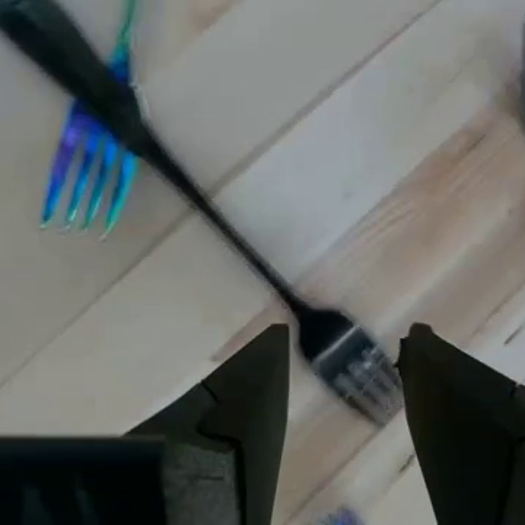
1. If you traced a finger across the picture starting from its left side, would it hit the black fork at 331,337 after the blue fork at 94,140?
yes
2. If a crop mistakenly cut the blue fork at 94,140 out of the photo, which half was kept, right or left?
right
